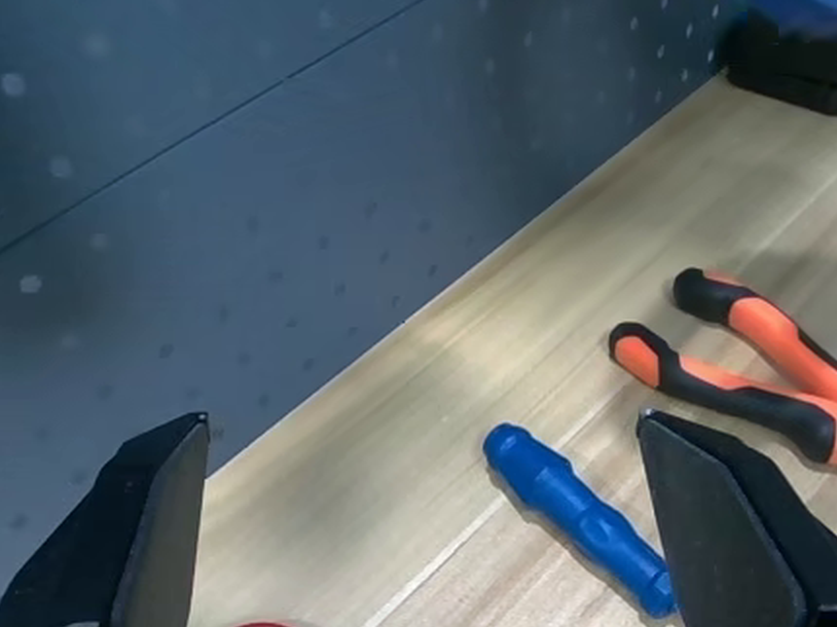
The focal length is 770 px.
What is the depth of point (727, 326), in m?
0.336
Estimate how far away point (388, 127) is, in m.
0.302
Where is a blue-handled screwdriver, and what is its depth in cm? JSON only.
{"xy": [542, 476], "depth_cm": 27.8}
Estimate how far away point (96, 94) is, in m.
0.216
